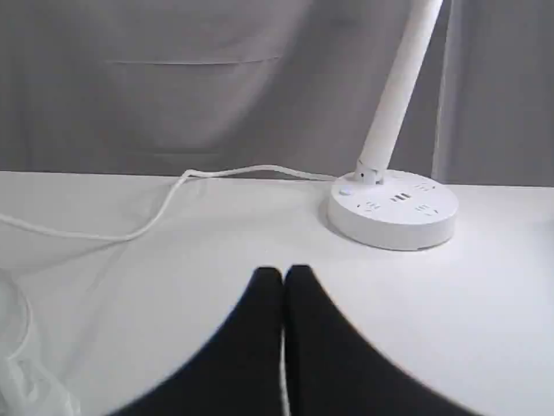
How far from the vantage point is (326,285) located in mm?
492

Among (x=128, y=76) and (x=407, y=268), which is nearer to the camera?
(x=407, y=268)

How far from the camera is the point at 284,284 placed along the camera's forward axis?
106mm

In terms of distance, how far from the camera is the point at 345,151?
4.859 ft

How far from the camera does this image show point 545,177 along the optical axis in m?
1.472

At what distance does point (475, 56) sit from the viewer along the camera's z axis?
135.2 cm

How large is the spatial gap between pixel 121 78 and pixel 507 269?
121.1 cm

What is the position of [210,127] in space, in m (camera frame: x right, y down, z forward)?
(-0.192, -0.232, 1.485)

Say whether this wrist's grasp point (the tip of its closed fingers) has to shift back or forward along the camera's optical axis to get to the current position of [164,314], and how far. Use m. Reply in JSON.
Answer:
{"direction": "forward", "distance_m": 0.328}

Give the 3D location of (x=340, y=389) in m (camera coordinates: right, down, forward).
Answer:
(0.008, 0.023, 0.069)

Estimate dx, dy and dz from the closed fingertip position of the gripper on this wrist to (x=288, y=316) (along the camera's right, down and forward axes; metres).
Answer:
(0.000, -0.003, -0.030)

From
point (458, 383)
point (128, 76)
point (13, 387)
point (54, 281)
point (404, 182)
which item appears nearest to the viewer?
point (13, 387)

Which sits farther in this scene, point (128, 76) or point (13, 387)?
point (128, 76)

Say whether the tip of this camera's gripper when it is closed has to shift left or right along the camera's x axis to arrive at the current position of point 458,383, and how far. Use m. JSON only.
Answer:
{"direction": "right", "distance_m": 0.129}

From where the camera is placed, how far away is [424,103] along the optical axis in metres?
1.400

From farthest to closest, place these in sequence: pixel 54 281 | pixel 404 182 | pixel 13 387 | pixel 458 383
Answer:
pixel 404 182, pixel 54 281, pixel 458 383, pixel 13 387

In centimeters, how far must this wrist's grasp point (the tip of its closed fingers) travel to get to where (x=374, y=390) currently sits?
5.6

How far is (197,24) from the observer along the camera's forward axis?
137.2 cm

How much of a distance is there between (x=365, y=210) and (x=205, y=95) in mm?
988

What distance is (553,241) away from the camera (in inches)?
22.52

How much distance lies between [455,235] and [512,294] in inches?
4.24

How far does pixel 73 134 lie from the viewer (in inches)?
59.52

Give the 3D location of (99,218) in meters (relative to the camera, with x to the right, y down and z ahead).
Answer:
(-0.202, 0.011, 0.597)

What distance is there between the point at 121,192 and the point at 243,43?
848 millimetres

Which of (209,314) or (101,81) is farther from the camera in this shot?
(101,81)

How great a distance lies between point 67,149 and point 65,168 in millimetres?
63

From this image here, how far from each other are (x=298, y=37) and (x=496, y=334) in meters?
1.088
